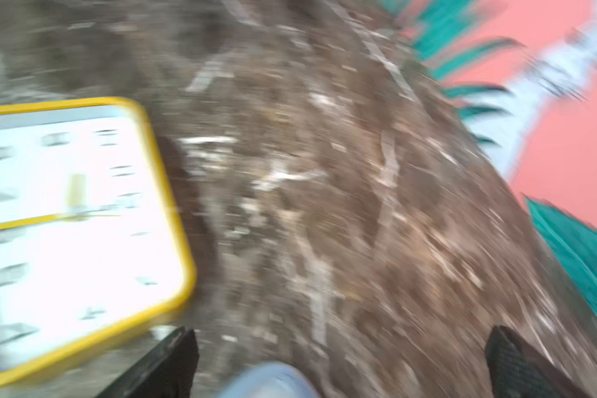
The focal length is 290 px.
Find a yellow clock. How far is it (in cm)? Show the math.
Pixel: (61, 257)
Edges: (7, 106), (77, 353)
Size in pixels = √((77 - 7)² + (353 - 106)²) = 257 px
Actual size ≈ 17.3 cm
Distance = focal length · actual size / size in pixels = 290 · 17.3 / 257 = 19.5 cm
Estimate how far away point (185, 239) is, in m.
0.224
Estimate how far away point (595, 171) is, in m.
0.388
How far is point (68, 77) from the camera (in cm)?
24.5
